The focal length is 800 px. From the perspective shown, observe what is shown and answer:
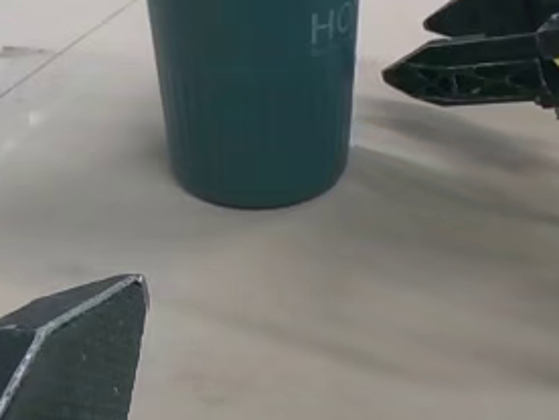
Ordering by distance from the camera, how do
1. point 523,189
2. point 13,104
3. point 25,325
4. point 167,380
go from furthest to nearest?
point 13,104
point 523,189
point 167,380
point 25,325

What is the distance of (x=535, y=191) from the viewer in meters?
0.31

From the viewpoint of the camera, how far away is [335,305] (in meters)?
0.26

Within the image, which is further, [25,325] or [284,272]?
[284,272]

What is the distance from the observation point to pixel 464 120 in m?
0.35

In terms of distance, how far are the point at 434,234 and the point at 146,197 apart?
11.0cm

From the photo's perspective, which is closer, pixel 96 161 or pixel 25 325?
pixel 25 325

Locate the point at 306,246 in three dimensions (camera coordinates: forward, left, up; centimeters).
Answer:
(28.4, -1.0, -1.3)

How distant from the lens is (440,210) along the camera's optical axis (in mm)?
299

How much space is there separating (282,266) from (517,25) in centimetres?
13.0

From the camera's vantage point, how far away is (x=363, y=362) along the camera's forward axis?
0.775 feet

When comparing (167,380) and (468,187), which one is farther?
(468,187)

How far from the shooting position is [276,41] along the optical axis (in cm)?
26.3

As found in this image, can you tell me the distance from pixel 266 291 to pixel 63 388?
190mm

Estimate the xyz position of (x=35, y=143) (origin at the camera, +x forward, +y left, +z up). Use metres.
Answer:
(0.350, 0.102, 0.028)

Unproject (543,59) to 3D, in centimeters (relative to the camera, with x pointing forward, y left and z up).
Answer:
(28.0, -9.4, 5.3)

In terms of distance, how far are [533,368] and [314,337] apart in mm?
66

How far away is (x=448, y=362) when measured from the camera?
0.23 meters

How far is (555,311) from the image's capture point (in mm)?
251

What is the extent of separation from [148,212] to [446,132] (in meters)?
0.13

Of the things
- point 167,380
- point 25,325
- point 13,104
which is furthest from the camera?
point 13,104

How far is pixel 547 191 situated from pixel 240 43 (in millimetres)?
134

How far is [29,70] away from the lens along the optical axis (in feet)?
1.34
